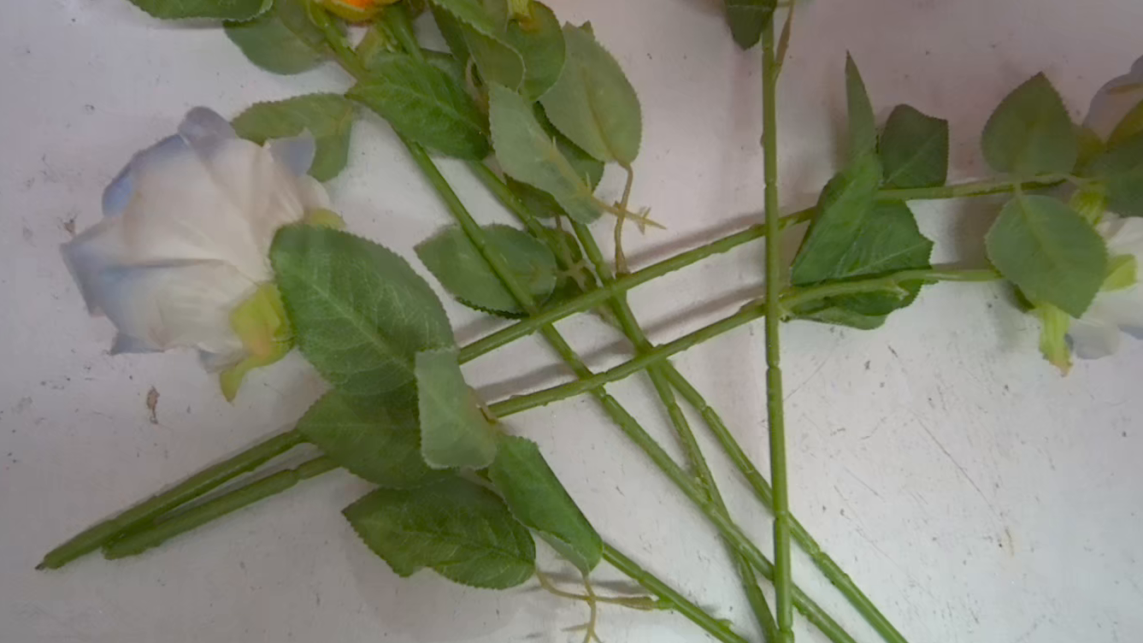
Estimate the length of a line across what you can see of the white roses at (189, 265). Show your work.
Actual size ≈ 5.6 cm
Edges: (155, 351), (241, 138)
Size in pixels = sqrt((241 - 155)^2 + (351 - 138)^2) = 230 px
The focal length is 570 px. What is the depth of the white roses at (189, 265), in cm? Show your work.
Depth = focal length * actual size / size in pixels = 570 * 5.6 / 230 = 13.9 cm
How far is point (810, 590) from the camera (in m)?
0.212
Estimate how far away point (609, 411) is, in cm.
20.6
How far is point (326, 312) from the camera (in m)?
0.158
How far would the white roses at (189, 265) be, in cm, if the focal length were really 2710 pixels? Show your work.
Depth = focal length * actual size / size in pixels = 2710 * 5.6 / 230 = 66.0 cm
